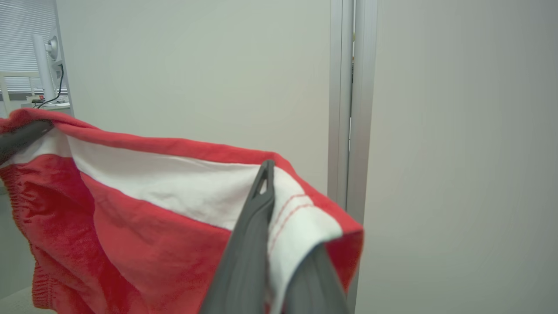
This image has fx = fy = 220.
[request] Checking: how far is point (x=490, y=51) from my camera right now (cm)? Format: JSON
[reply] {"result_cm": 28.7}
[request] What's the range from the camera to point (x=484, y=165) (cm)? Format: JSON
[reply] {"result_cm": 31.9}
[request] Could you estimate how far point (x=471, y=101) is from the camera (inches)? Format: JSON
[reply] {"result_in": 12.1}
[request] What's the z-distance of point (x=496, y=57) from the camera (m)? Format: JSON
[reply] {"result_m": 0.286}
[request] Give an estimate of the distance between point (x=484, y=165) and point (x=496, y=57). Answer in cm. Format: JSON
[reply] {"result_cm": 15.8}
